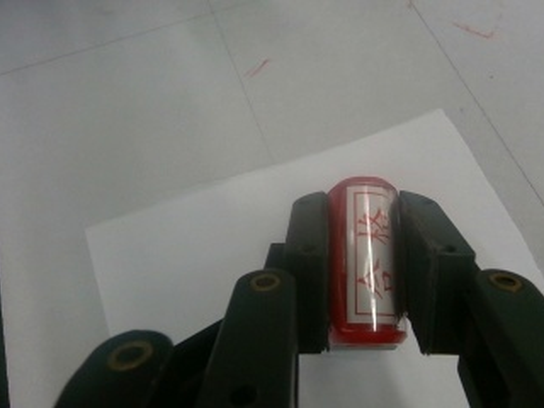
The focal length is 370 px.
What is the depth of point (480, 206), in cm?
14.2
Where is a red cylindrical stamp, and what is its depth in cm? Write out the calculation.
Position in the image: (366, 313)
Edges: (366, 177), (368, 347)
Size in the image = sqrt((368 - 366)^2 + (347 - 177)^2) = 170 px
Physical size ≈ 4.1 cm
Distance from the camera = focal length * physical size / size in the image = 370 * 4.1 / 170 = 8.9 cm
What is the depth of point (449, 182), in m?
0.15
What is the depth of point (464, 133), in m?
0.15
